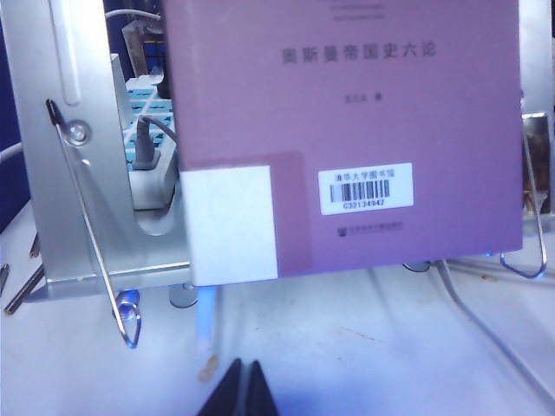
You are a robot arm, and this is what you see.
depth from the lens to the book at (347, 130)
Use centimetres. Approximately 15.6 centimetres
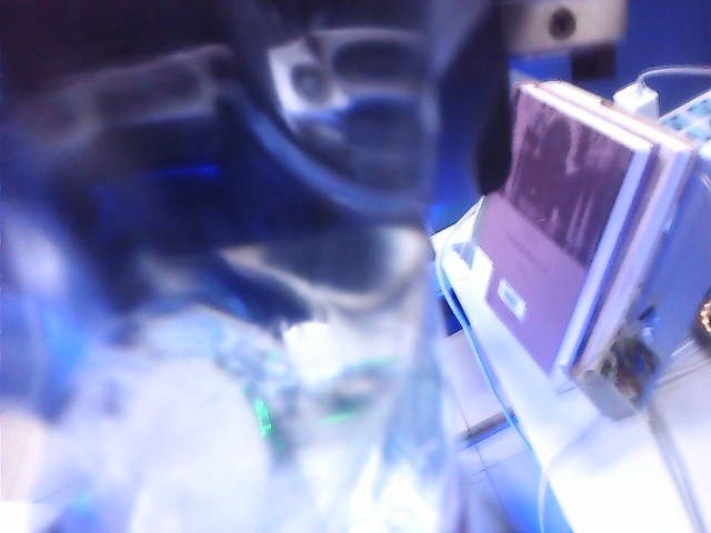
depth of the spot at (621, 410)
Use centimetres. Approximately 48.3 centimetres
